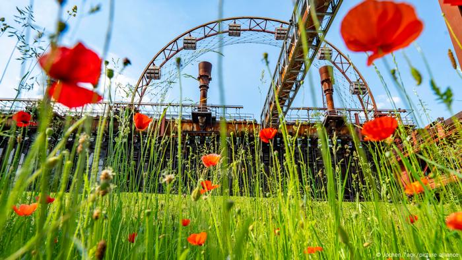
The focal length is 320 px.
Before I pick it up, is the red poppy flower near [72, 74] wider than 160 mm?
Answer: No.
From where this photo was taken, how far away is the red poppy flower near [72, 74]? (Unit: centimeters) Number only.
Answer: 36.8
